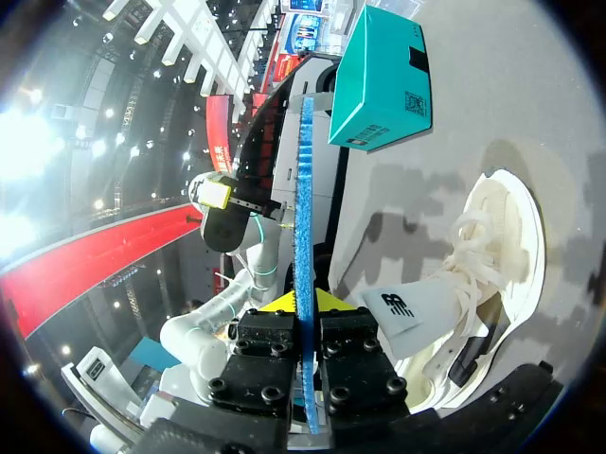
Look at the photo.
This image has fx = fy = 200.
Work out whether the insole @ x=303, y=189 or the point at x=180, y=109 is the more distant one.
=> The point at x=180, y=109.
What distance separates the point at x=274, y=94 from the camera?
=> Roughly 7.6 feet.
From where this photo was taken, how far away is the point at x=143, y=242?
=> Roughly 13.2 feet.
Camera-wise, the point at x=146, y=296 or the point at x=267, y=113, which is closer?
=> The point at x=267, y=113.
what is distance of the point at x=284, y=88 to the camera
=> Roughly 7.6 feet.
